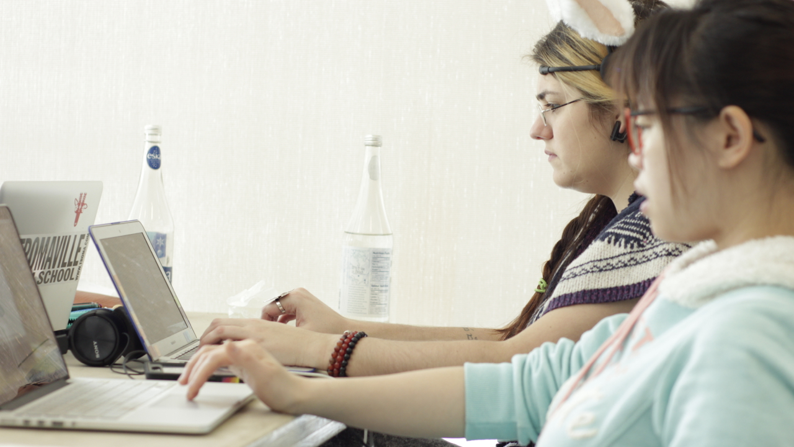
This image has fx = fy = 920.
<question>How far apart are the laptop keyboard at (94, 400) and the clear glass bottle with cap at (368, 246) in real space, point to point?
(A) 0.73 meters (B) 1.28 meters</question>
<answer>A</answer>
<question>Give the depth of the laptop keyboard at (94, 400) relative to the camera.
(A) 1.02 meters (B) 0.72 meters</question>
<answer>A</answer>
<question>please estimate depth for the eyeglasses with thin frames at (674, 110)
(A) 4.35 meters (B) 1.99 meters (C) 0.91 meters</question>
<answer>C</answer>
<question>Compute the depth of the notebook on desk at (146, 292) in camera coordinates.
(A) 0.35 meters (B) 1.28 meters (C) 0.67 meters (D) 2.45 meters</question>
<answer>B</answer>
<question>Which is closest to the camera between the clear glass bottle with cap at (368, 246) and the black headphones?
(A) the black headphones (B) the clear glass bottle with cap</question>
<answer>A</answer>
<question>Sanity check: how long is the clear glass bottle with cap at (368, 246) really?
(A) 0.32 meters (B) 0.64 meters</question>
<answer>A</answer>
